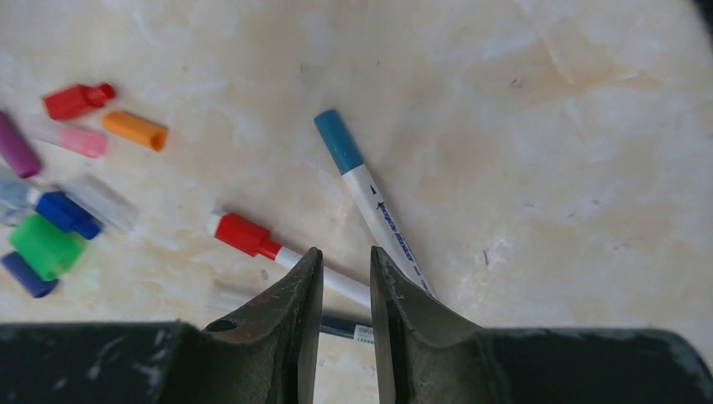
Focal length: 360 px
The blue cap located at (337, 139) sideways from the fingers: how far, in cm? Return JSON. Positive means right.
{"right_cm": -0.5}
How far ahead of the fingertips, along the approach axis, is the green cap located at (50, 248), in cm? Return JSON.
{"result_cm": 3.0}
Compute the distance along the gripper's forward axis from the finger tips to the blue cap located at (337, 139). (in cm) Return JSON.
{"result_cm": 5.5}
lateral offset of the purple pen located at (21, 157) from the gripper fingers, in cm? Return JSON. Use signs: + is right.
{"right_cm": -18.2}
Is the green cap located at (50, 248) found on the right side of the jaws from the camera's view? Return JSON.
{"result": false}
